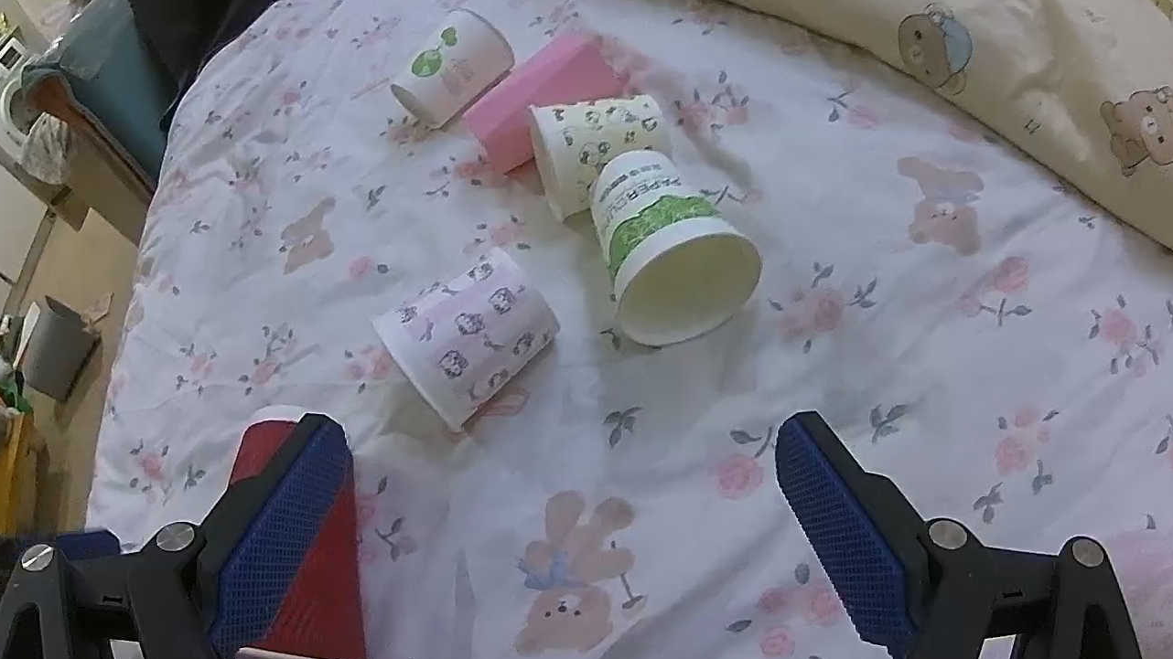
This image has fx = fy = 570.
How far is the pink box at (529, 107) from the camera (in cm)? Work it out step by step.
Actual size ≈ 9.3 cm
Endpoints: (482, 143), (601, 55)
Size in pixels = √((601 − 482)² + (143 − 55)²) = 148 px
Distance = focal length × actual size / size in pixels = 570 × 9.3 / 148 = 35.8 cm
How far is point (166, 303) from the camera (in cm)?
38.0
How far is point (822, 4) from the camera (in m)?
0.311
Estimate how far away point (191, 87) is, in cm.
57.5
